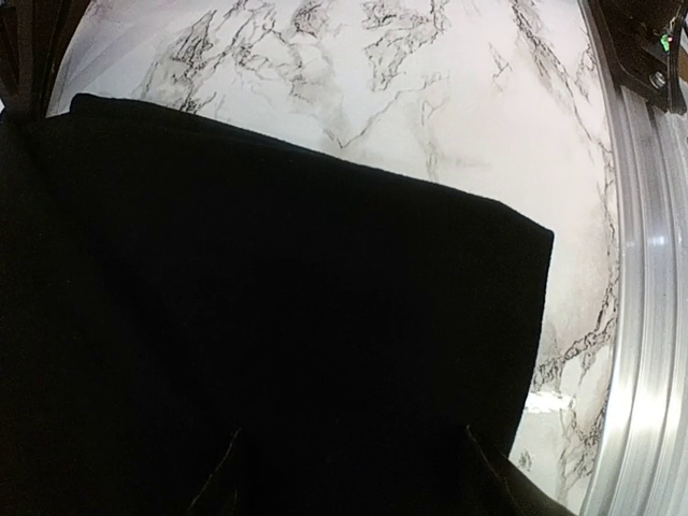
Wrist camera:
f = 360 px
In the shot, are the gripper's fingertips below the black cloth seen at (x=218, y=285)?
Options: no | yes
yes
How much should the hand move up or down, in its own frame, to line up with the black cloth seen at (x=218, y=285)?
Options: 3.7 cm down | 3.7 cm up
3.7 cm up
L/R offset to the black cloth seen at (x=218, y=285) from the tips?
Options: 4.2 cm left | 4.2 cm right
4.2 cm left
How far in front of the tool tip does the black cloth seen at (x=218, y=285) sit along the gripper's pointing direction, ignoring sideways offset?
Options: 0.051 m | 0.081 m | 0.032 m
0.032 m
